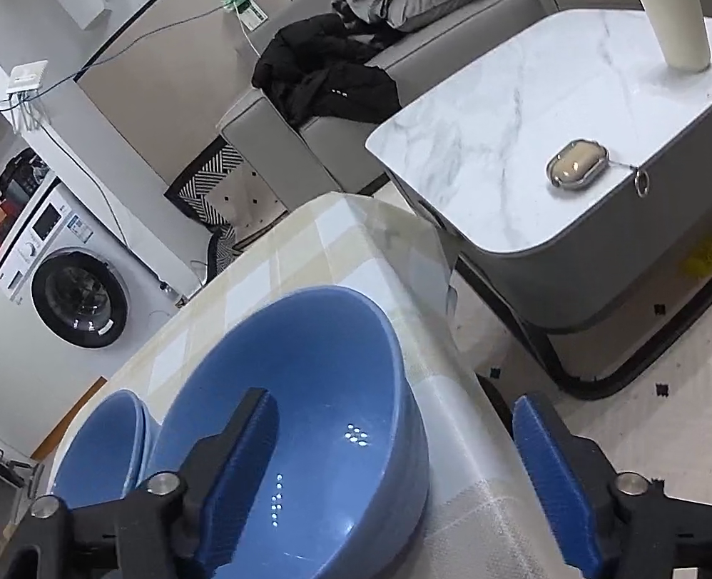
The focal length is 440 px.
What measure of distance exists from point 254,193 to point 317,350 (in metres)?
2.27

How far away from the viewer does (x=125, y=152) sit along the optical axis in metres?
1.97

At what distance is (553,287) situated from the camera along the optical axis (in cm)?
45.7

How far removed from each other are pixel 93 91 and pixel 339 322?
242.8 centimetres

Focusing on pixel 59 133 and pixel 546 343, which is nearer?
pixel 546 343

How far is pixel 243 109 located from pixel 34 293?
1340 millimetres

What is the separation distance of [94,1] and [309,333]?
8.017 feet

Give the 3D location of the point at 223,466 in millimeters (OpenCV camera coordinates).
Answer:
(-29, 38, 86)

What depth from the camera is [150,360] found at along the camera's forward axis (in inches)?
24.13

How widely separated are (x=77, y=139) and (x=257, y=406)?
2061mm

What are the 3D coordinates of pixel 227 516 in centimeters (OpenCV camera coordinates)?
(-2.8, 4.8, 8.1)

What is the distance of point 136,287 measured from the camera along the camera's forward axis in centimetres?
185.9

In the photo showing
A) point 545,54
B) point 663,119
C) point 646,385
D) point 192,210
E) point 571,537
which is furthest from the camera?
point 192,210

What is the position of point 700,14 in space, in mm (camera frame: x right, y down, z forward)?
(448, -372, 356)

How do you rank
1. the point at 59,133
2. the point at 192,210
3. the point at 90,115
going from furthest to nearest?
the point at 192,210
the point at 90,115
the point at 59,133

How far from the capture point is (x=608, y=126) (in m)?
0.46

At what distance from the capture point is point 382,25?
1591 mm

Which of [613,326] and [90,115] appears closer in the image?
[613,326]

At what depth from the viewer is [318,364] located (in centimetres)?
25.7

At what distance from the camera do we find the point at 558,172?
43.6 cm

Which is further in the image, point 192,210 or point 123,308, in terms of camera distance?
point 192,210

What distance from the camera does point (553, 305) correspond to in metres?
0.48

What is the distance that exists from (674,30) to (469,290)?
705 millimetres
